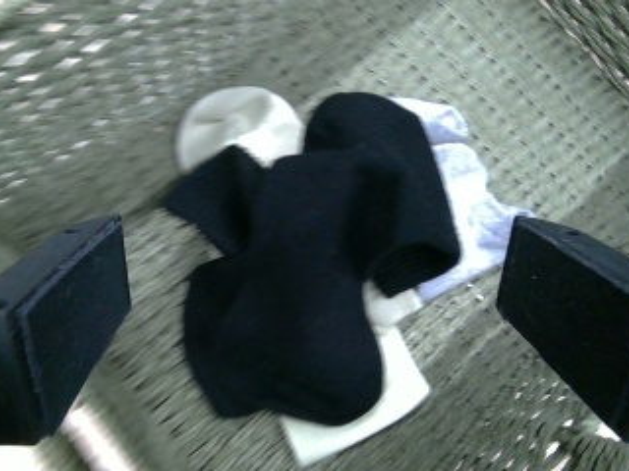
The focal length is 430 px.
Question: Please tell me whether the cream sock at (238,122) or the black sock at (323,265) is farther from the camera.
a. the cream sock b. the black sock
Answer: a

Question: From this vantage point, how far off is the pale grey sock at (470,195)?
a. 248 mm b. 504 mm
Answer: a

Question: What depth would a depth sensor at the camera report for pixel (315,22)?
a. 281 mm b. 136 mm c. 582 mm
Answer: a

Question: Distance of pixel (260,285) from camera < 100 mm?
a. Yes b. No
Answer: b

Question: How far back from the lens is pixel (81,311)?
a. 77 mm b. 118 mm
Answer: a

